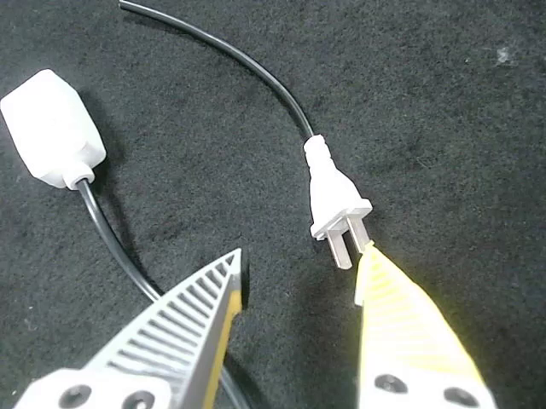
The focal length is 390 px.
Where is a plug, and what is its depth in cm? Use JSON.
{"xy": [338, 206], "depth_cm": 13.8}
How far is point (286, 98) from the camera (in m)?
0.170
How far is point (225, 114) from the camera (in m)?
0.177
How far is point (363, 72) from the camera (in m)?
0.170
